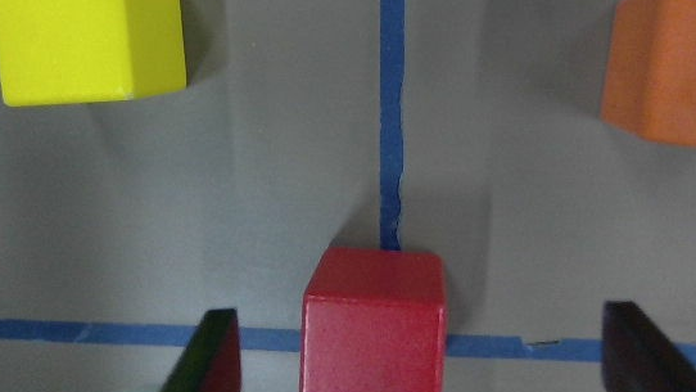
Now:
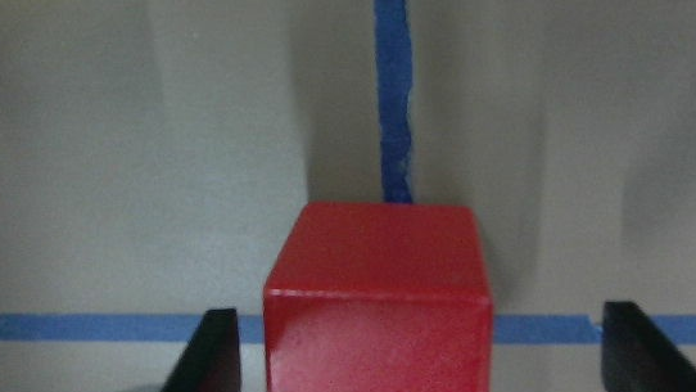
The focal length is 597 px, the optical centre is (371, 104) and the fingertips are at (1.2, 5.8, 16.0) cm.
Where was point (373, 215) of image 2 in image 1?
[372, 256]
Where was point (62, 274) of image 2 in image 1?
[147, 294]
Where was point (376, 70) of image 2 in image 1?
[379, 159]
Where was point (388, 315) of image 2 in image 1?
[380, 314]
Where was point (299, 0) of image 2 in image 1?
[331, 111]
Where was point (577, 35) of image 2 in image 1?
[511, 144]
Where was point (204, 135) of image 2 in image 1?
[260, 198]
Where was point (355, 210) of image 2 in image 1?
[360, 252]
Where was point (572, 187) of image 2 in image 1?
[508, 245]
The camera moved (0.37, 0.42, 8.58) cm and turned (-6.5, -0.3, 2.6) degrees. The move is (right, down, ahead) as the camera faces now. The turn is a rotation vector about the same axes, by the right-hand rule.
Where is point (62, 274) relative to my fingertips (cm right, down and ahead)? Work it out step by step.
In image 1: (147, 294)
Lens distortion: small
Without the rotation = (147, 294) rotated by (6.5, 0.3, -2.6) degrees = (164, 231)
Shift in x = 164 - 62 = 102 px
Pixels from centre = 164 - 371 = -207 px
Depth = (focal length * move right - pixels from centre * move ahead) / shift = (597 * 0.37 - (-207) * 8.58) / 102 = (220.89 - (-1776.06)) / 102 = 1996.95 / 102 = 19.6 cm
Right of the camera = (x - centre x) * depth / focal length = (62 - 371) * 19.6 / 597 = -10.1 cm
Down from the camera = (y - centre y) * depth / focal length = (274 - 104) * 19.6 / 597 = 5.6 cm
Offset = (right, down, depth) - fingertips = (-10.1, 5.6, 19.6) - (1.2, 5.8, 16.0) = (-11.3, -0.2, 3.6) cm
Between the fingers? no
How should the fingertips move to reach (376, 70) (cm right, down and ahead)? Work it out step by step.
In image 1: (379, 159)
Lens distortion: small
Without the rotation = (379, 159) rotated by (6.5, 0.3, -2.6) degrees = (383, 91)
Shift in y = 91 - 70 = 21 px
Pixels from centre = 91 - 104 = -13 px
Depth = (focal length * move down - pixels from centre * move ahead) / shift = (597 * 0.42 - (-13) * 8.58) / 21 = (250.74 - (-111.54)) / 21 = 362.28 / 21 = 17.3 cm
Right of the camera = (x - centre x) * depth / focal length = (376 - 371) * 17.3 / 597 = 0.1 cm
Down from the camera = (y - centre y) * depth / focal length = (70 - 104) * 17.3 / 597 = -1.0 cm
Offset = (right, down, depth) - fingertips = (0.1, -1.0, 17.3) - (1.2, 5.8, 16.0) = (-1.1, -6.8, 1.3) cm
Between the fingers? no
